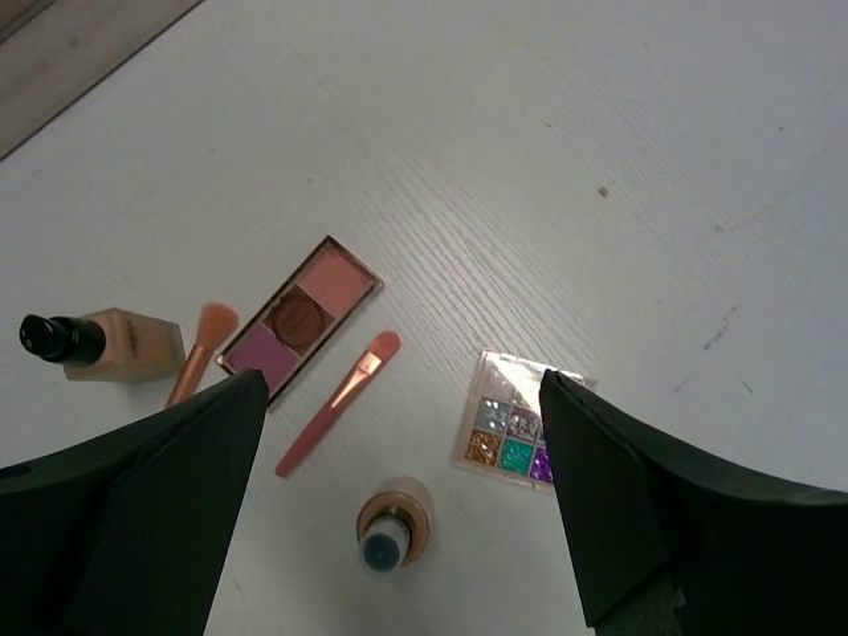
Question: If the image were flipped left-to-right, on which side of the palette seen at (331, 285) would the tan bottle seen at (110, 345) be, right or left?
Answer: Right

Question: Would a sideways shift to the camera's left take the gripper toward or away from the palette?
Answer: Toward

